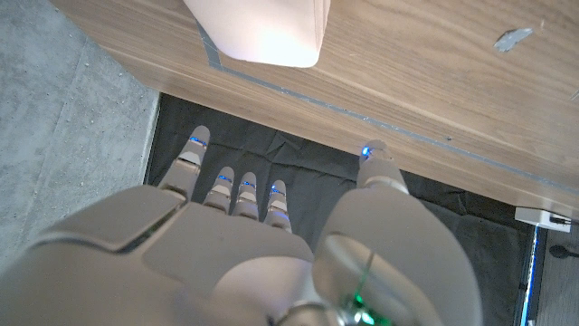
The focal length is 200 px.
What is the Euclidean distance between the spot at pixel (449, 149) and the spot at pixel (121, 44) (cm)?
The distance of the spot at pixel (449, 149) from the spot at pixel (121, 44) is about 62.3 cm.
Checking: how far is the spot at pixel (442, 136) from my camera right now (cm)?
Measured from the camera, the spot at pixel (442, 136) is 34.9 cm away.
Camera distance of the spot at pixel (121, 44) (cm)?
The z-distance from the camera to the spot at pixel (121, 44) is 33.2 cm.
Depth of the spot at pixel (209, 95) from the viewer (cm)?
The distance from the camera to the spot at pixel (209, 95) is 45.3 cm.
How big is the depth gap between the spot at pixel (484, 227) and the spot at pixel (390, 137) (cm)?
Along the depth axis, the spot at pixel (484, 227) lies beyond the spot at pixel (390, 137) by 39.1 cm.
Compute the depth of the spot at pixel (110, 100) in camera coordinates. In cm, please.
From where the picture was taken, the spot at pixel (110, 100) is about 42.2 cm away.
Need depth of the spot at pixel (449, 149) from the camera. In cm, please.
The spot at pixel (449, 149) is at a depth of 40.2 cm.
